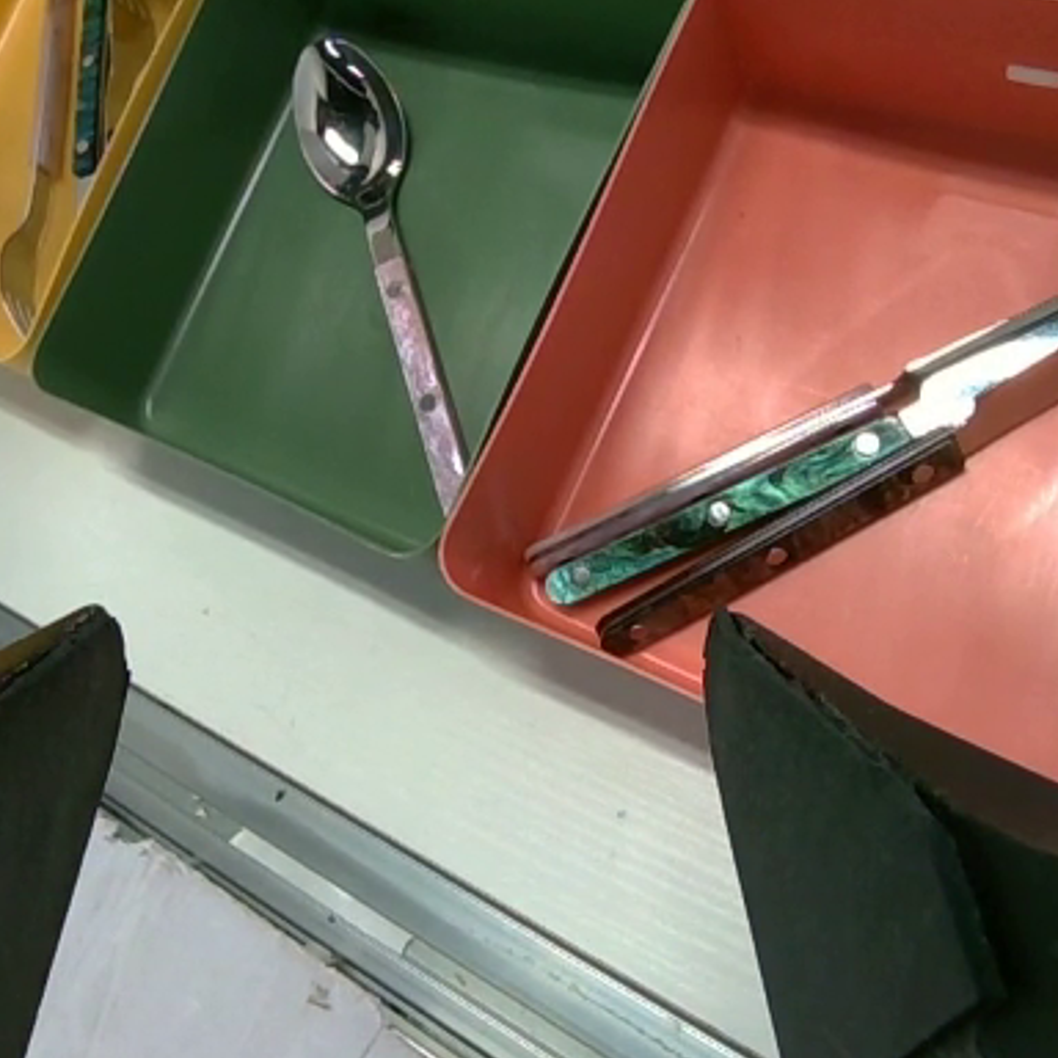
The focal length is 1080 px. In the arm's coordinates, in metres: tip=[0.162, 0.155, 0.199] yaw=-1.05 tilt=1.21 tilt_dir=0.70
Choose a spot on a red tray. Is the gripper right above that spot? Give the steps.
Red tray: pixel (872, 163)
Spot straight below the gripper: (706, 736)
Gap right in the image ~ 0.062 m
Gap up in the image ~ 0.174 m
Image right, in the arm's axes = (cos(yaw), sin(yaw)) = (cos(-1.05), sin(-1.05)) = (0.498, -0.867)
Image up, in the arm's axes = (-sin(yaw), cos(yaw)) = (0.867, 0.498)
Move = gap right * image right + gap up * image up = 0.062 * (0.498, -0.867) + 0.174 * (0.867, 0.498) = (0.182, 0.033) m
Goal = tip + move = (0.162, 0.155) + (0.182, 0.033) = (0.344, 0.188) m
Distance to move = sqrt(0.182**2 + 0.033**2) = 0.185 m
Lined up (within 0.02 m)? 0.185 >= 0.02, so no
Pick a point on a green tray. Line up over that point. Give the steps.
Green tray: pixel (216, 329)
Spot straight below the gripper: (706, 736)
Gap right in the image ~ -0.186 m
Gap up in the image ~ 0.163 m
Image right, in the arm's axes = (cos(yaw), sin(yaw)) = (cos(-1.05), sin(-1.05)) = (0.498, -0.867)
Image up, in the arm's axes = (-sin(yaw), cos(yaw)) = (0.867, 0.498)
Move = gap right * image right + gap up * image up = -0.186 * (0.498, -0.867) + 0.163 * (0.867, 0.498) = (0.049, 0.242) m
Goal = tip + move = (0.162, 0.155) + (0.049, 0.242) = (0.211, 0.397) m
Distance to move = sqrt(0.049**2 + 0.242**2) = 0.247 m
Lined up before the move (within 0.02 m)? 0.247 >= 0.02, so no
